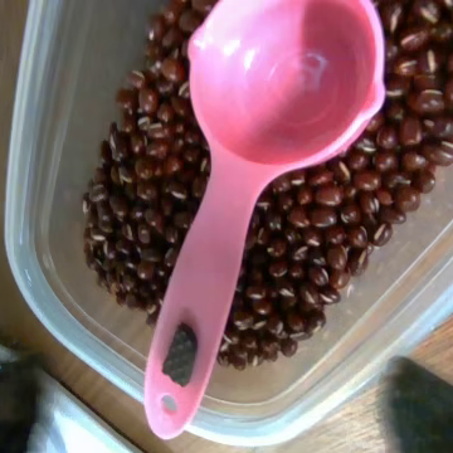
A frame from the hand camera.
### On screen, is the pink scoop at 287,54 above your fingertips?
Yes.

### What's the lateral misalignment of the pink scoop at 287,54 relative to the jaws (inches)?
Right by 0.7 inches.

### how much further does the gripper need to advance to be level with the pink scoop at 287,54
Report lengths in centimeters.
4.9 centimeters.

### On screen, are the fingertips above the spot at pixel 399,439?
Yes.

